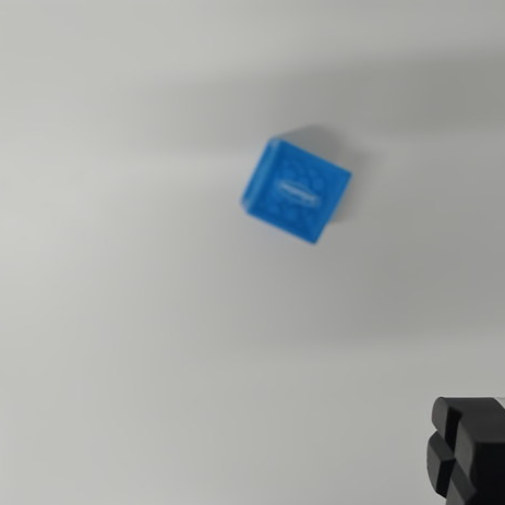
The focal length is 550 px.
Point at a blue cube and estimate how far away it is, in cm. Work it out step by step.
Position in the image: (296, 188)
Edges: (278, 226), (312, 154)
Size in pixels = √((312 − 278)² + (226 − 154)²) = 80 px
Real size ≈ 5.2 cm
Distance from the camera = focal length × real size / size in pixels = 550 × 5.2 / 80 = 35.8 cm
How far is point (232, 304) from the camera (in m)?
0.438
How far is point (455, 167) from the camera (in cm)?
41.9
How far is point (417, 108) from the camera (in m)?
0.408
